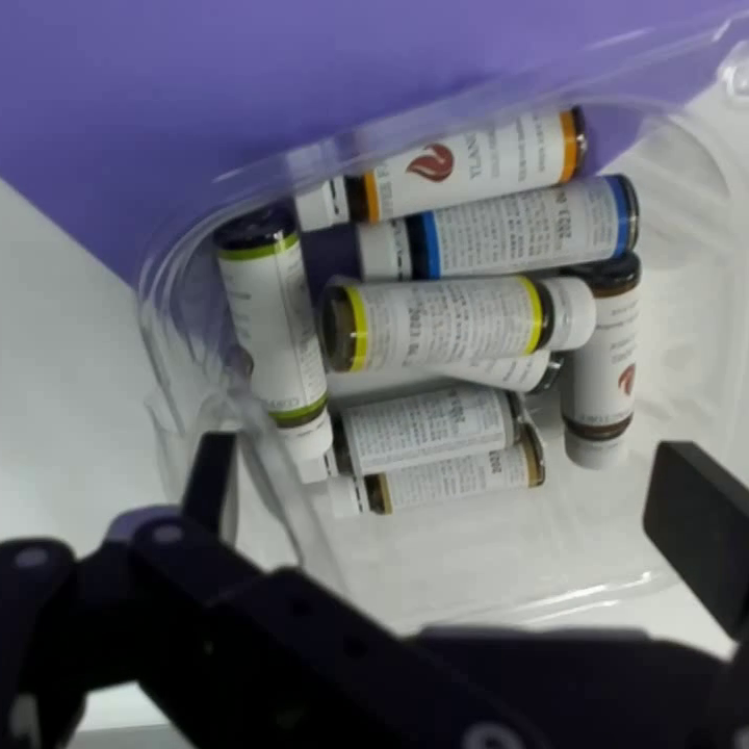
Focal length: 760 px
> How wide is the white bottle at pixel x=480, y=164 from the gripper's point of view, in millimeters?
Somewhere near 18 mm.
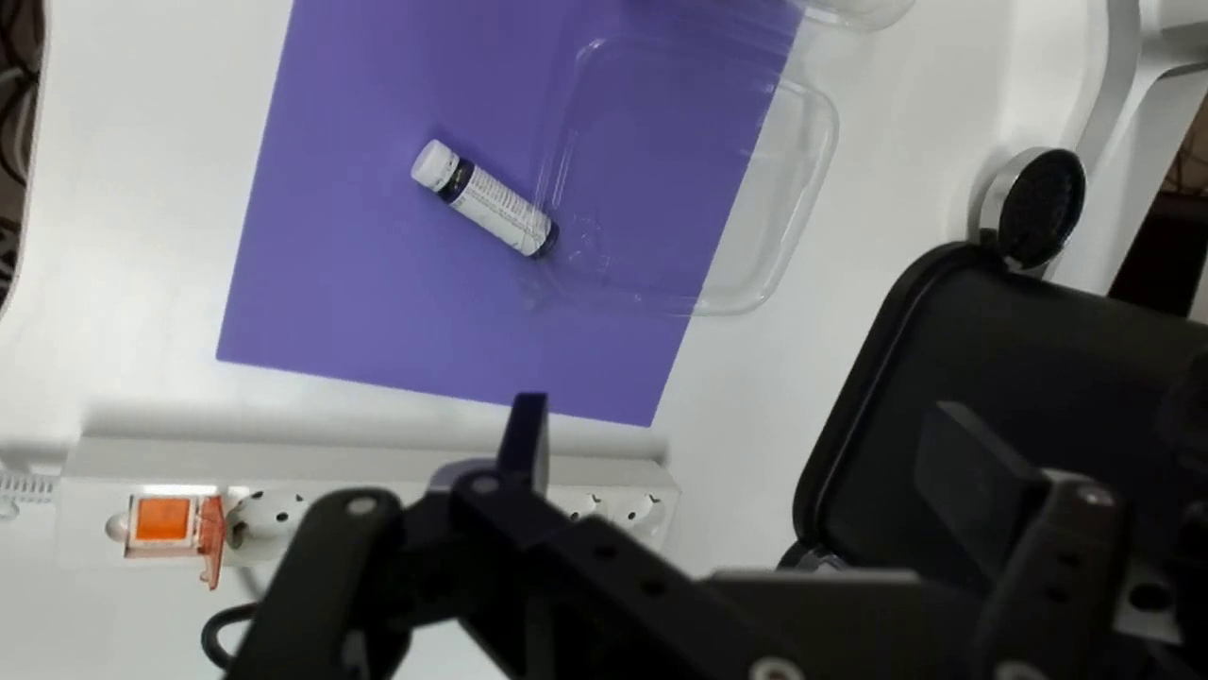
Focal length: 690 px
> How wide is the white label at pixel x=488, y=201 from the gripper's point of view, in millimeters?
Somewhere near 24 mm.
